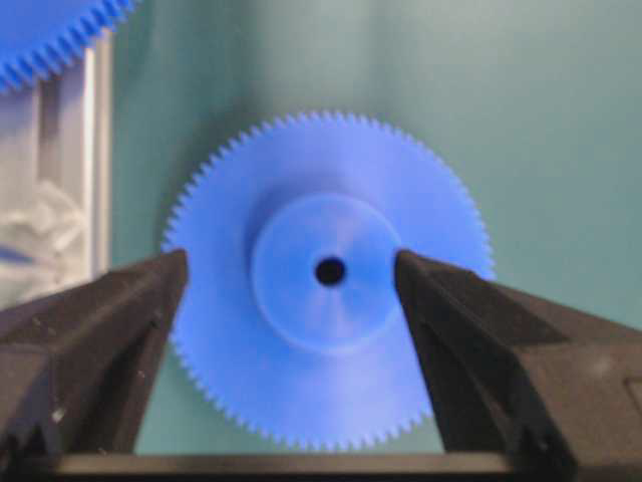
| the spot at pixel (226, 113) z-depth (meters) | 0.245 |
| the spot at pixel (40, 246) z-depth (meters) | 0.206 |
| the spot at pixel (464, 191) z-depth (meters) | 0.236 |
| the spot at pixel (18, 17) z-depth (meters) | 0.198 |
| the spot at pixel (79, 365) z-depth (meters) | 0.106 |
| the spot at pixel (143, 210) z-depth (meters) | 0.236 |
